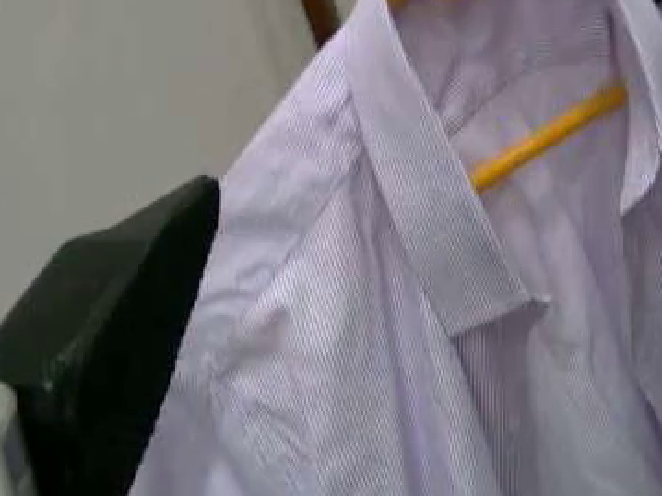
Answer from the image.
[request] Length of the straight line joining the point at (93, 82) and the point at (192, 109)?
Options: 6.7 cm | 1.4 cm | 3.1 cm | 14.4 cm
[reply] 14.4 cm
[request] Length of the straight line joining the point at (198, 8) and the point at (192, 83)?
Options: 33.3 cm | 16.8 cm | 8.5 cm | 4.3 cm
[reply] 8.5 cm
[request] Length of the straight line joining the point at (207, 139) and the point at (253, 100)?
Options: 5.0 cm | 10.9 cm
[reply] 10.9 cm
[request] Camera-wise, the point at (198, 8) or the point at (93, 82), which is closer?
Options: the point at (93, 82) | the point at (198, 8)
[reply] the point at (93, 82)
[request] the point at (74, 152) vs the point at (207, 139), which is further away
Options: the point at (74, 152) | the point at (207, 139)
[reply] the point at (207, 139)
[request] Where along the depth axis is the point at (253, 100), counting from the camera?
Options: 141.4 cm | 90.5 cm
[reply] 90.5 cm
